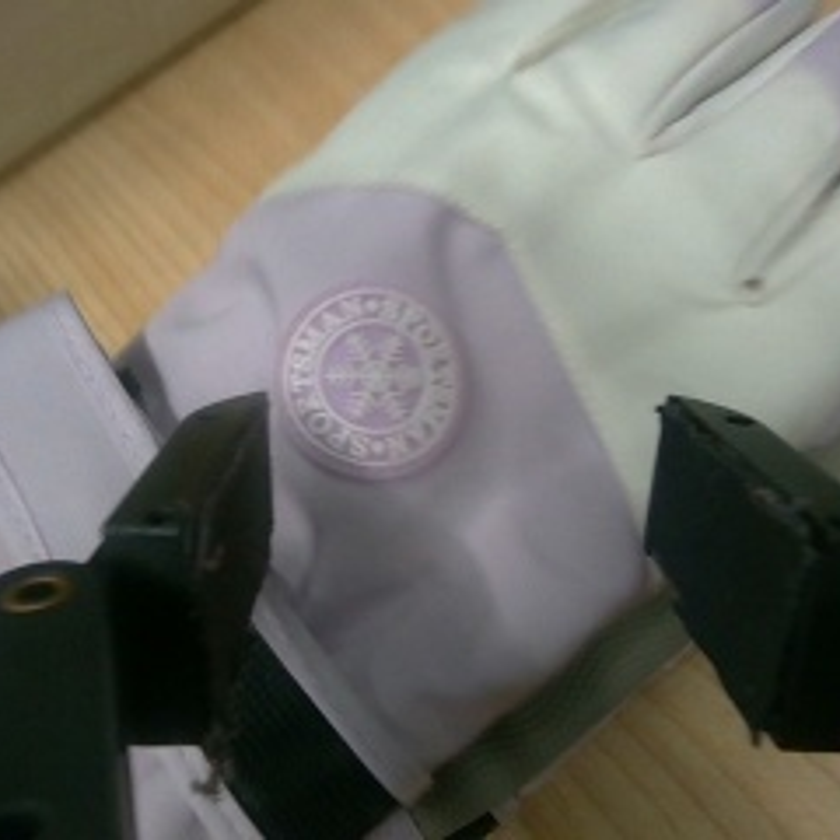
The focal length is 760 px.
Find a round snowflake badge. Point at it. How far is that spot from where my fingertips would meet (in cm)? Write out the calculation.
Where the fingertips would meet: at (447, 463), depth ~ 11.2 cm
Round snowflake badge: at (369, 365), depth ~ 11.5 cm
Ahead = object depth - fingertip depth = 11.5 - 11.2 = 0.3 cm
Right of the fingertips ~ -1.2 cm
Down from the fingertips ~ -1.5 cm
Straight-line distance = sqrt(ahead**2 + right**2 + down**2) = sqrt(0.3**2 + (-1.2)**2 + (-1.5)**2) = 1.9 cm
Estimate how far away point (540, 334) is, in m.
0.120
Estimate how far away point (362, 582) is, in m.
0.110
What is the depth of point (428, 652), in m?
0.107
